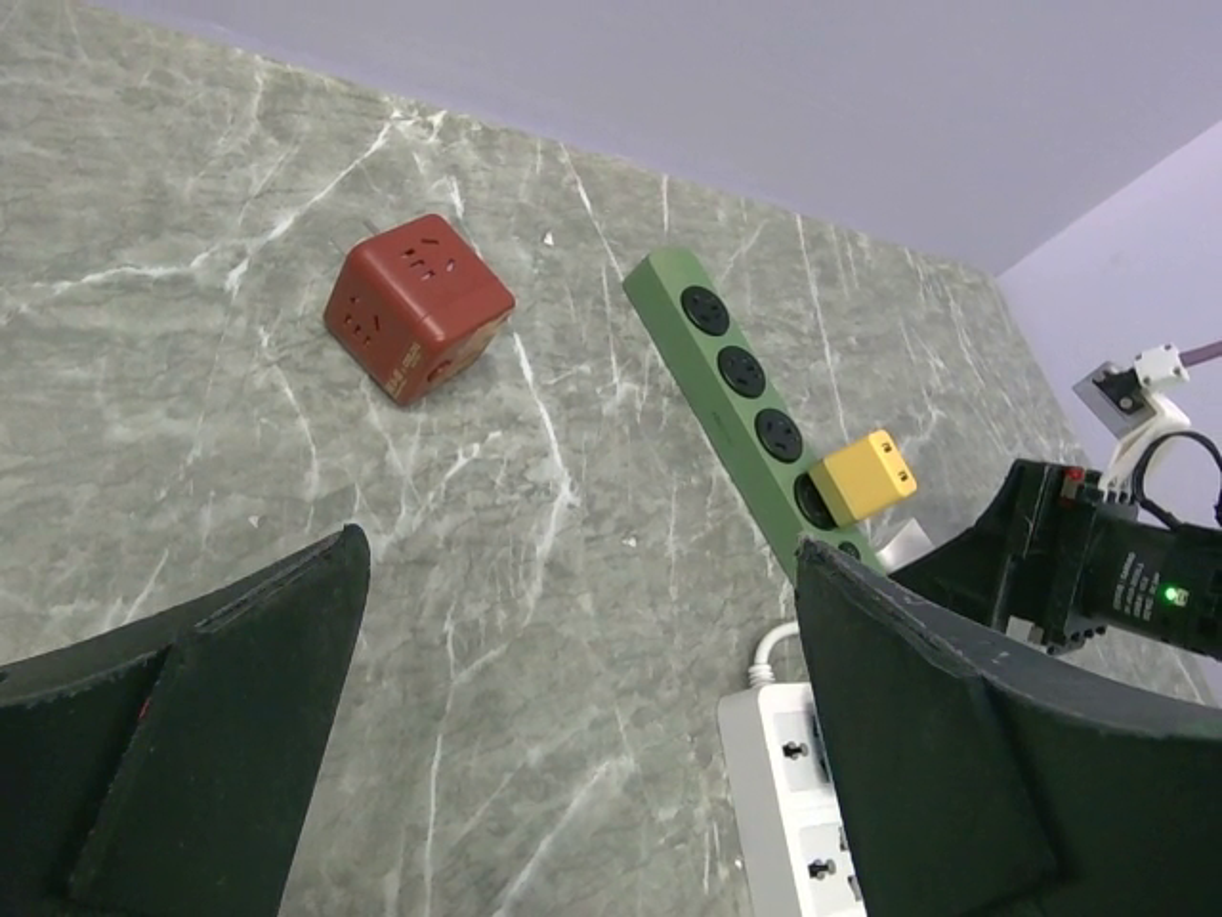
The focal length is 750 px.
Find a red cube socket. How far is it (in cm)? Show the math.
Location: (417, 304)
Edges: (355, 359), (473, 250)
Apparent size = sqrt((473 - 355)^2 + (359 - 250)^2) = 161 px
Physical size ≈ 7.2 cm
Depth = focal length * physical size / apparent size = 750 * 7.2 / 161 = 33.5 cm
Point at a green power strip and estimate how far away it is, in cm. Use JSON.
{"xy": [760, 447], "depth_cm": 43.2}
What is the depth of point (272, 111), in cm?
38.9
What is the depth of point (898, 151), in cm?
61.6
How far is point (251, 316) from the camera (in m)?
0.330
